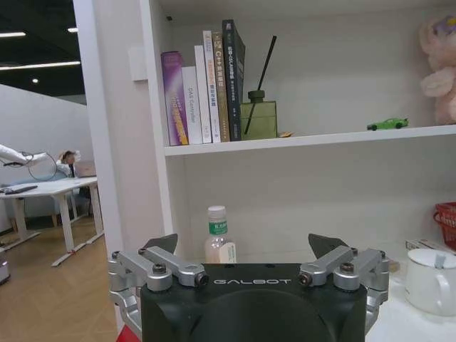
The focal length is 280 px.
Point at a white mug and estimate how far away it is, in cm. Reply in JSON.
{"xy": [431, 267], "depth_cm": 51.0}
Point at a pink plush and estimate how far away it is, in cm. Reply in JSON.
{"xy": [437, 35], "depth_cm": 70.1}
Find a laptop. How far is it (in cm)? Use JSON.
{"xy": [84, 169], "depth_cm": 449.7}
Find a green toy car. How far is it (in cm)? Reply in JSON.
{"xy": [390, 124], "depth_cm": 61.6}
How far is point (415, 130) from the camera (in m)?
0.568
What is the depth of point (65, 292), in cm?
227.6
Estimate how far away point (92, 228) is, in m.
3.975
